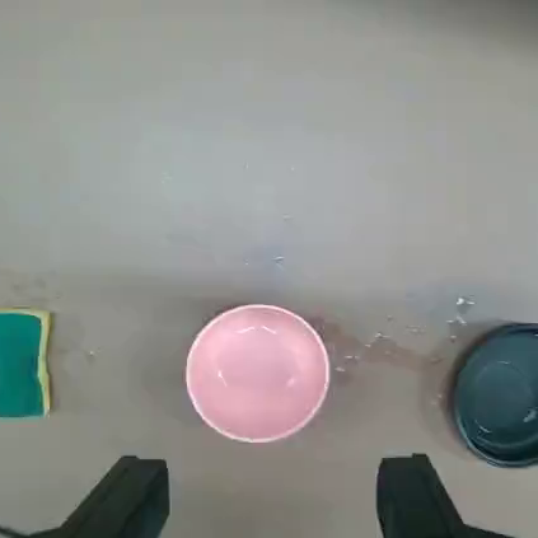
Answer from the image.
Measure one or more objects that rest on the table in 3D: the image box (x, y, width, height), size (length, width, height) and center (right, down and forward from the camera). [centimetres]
1. pink bowl: [186, 304, 143, 139], [13.4, 12.8, 5.0], [-1.1, 10.0, 49.0] cm

